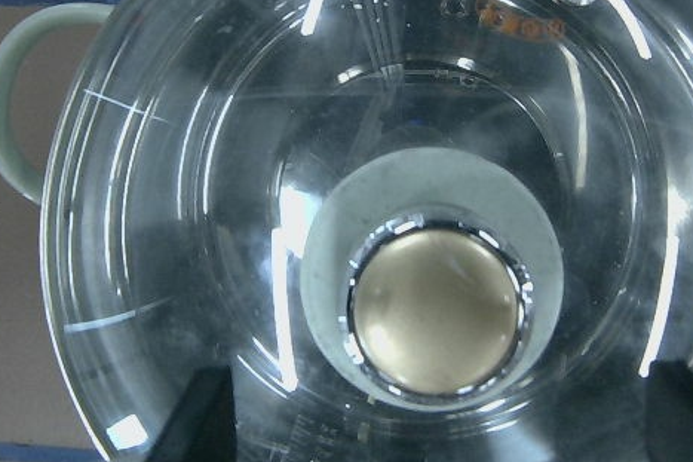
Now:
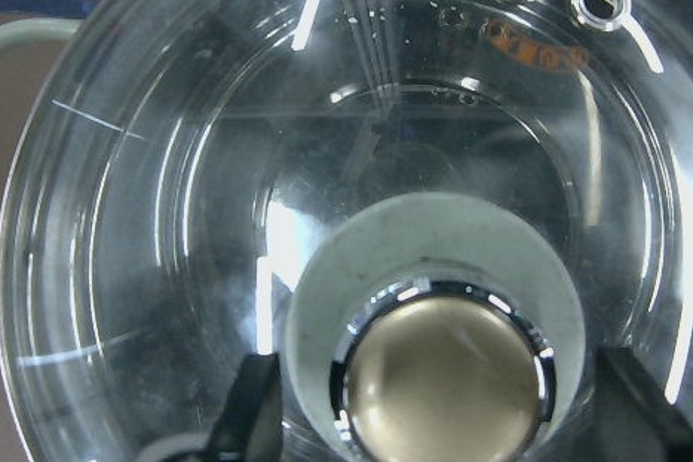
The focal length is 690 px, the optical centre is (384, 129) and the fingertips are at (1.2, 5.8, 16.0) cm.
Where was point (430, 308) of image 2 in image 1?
[424, 240]
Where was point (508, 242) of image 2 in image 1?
[494, 190]
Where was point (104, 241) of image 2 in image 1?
[136, 203]
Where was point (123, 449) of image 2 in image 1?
[158, 393]
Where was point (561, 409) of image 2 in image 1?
[541, 338]
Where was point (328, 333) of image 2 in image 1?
[336, 272]
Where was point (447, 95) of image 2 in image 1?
[448, 78]
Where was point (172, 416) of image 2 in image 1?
[200, 351]
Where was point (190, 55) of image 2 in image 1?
[212, 33]
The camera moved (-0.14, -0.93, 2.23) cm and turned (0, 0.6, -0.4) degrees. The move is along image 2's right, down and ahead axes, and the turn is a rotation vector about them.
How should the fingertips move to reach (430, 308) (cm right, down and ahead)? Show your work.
Match in image 1: (424, 240)
Lens distortion: small
With the camera's turn undone = (424, 240) rotated by (0, -0.6, 0.4) degrees = (416, 240)
Parallax in y = 240 − 308 = -68 px
Pixels from centre = 240 − 129 = 111 px
Depth = (focal length × move down − pixels from centre × move ahead) / parallax = (690 × (-0.93) − 111 × 2.23) / (-68) = (-641.7 − 247.53) / (-68) = -889.23 / (-68) = 13.1 cm
Right of the camera = (x − centre x) × depth / focal length = (430 − 384) × 13.1 / 690 = 0.9 cm
Down from the camera = (y − centre y) × depth / focal length = (308 − 129) × 13.1 / 690 = 3.4 cm
Offset = (right, down, depth) − fingertips = (0.9, 3.4, 13.1) − (1.2, 5.8, 16.0) = (-0.3, -2.4, -2.9) cm
Would the fingertips close on that exact spot? no
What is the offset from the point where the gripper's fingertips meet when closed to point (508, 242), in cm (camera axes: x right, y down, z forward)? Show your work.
Match in image 1: (494, 190)
Lens distortion: small
With the camera's turn undone = (494, 190) rotated by (0, -0.6, 0.4) degrees = (486, 191)
Parallax in y = 191 − 242 = -51 px
Pixels from centre = 191 − 129 = 62 px
Depth = (focal length × move down − pixels from centre × move ahead) / parallax = (690 × (-0.93) − 62 × 2.23) / (-51) = (-641.7 − 138.26) / (-51) = -779.96 / (-51) = 15.3 cm
Right of the camera = (x − centre x) × depth / focal length = (508 − 384) × 15.3 / 690 = 2.7 cm
Down from the camera = (y − centre y) × depth / focal length = (242 − 129) × 15.3 / 690 = 2.5 cm
Offset = (right, down, depth) − fingertips = (2.7, 2.5, 15.3) − (1.2, 5.8, 16.0) = (1.5, -3.3, -0.7) cm
Would the fingertips close on that exact spot? no
